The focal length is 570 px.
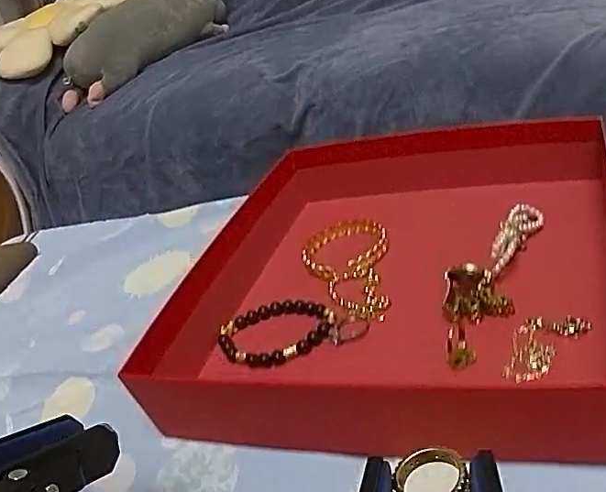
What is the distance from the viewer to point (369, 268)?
0.363 metres

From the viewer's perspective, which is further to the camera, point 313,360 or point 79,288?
point 79,288

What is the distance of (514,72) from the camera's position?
742 mm

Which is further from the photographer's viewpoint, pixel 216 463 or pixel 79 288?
pixel 79 288

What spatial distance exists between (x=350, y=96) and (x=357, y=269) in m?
0.568

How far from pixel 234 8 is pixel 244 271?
1245mm

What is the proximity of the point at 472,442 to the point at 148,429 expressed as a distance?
0.617 feet

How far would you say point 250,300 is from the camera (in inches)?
14.93

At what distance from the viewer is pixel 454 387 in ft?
0.634

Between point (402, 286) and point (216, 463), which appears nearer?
point (216, 463)

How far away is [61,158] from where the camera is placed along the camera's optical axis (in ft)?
3.980

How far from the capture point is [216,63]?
106.1 cm

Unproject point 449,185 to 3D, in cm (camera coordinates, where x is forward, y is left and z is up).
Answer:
(41.2, -10.8, 4.7)

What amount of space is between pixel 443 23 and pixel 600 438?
81.5 centimetres

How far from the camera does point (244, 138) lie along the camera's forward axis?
3.221 ft

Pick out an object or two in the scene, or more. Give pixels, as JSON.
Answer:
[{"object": "matching gold earring", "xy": [432, 480]}]

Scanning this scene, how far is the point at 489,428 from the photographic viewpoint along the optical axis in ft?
0.659

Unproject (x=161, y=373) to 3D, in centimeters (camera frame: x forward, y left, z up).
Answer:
(30.3, 8.0, -6.8)
